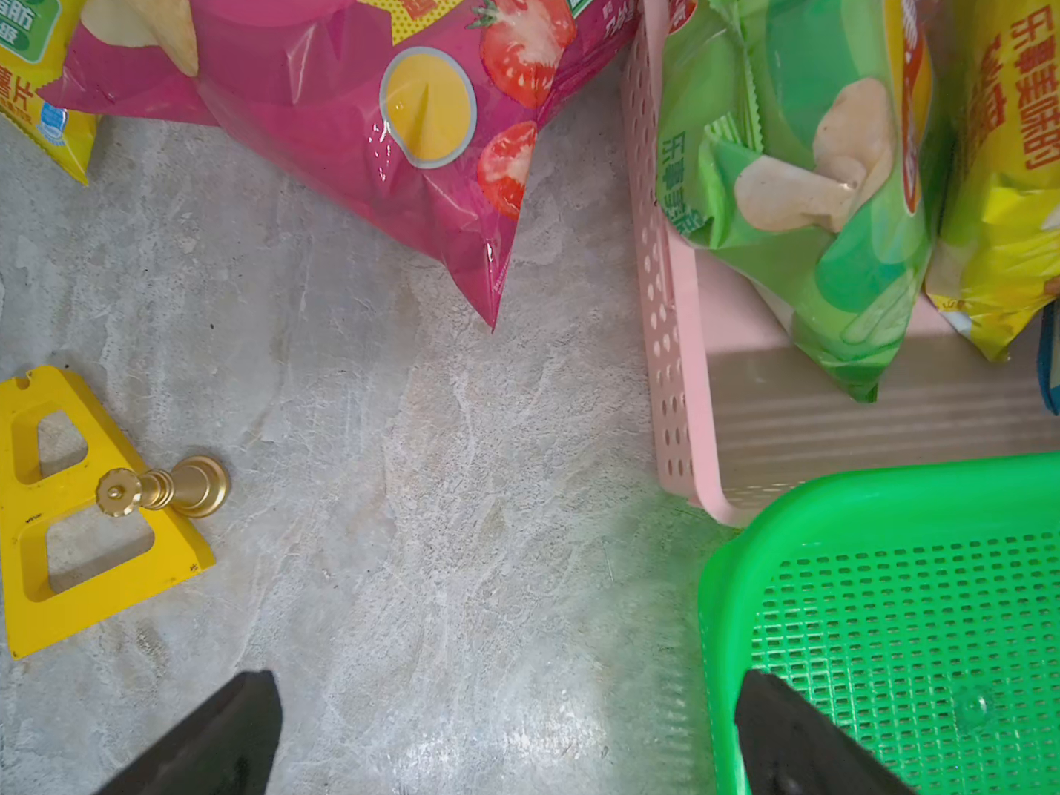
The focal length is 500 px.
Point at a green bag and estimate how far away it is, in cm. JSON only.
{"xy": [798, 78], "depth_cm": 15.6}
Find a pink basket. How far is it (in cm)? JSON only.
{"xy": [759, 425], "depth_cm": 28.7}
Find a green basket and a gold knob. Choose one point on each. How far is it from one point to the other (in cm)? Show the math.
Green basket: pixel (996, 610), depth ≈ 28.0 cm
Gold knob: pixel (190, 486), depth ≈ 24.7 cm
Offset in the image plane ≈ 44.0 cm
Depth offset = 28.0 - 24.7 = 3.3 cm
Straight-line distance = √(offset in the image plane² + depth offset²) = √(44.0² + 3.3²) = 44.1 cm
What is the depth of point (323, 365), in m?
0.274
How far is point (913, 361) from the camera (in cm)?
29.7
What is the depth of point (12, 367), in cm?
26.4
